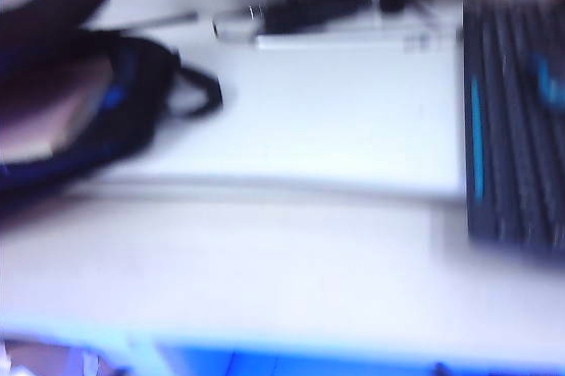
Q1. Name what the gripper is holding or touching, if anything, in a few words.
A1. Nothing that can be seen

Q2. How far ahead of the fingertips, in the direction they point, is the black keyboard at [548, 132] (centimeters)?
A2. 32.6 centimetres

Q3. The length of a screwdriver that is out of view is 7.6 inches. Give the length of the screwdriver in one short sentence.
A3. The screwdriver is 7.6 inches long.

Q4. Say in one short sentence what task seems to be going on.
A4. No clear task can be made out, as the blurry view only shows a cluttered desk.

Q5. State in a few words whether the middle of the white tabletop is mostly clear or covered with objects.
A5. Mostly clear

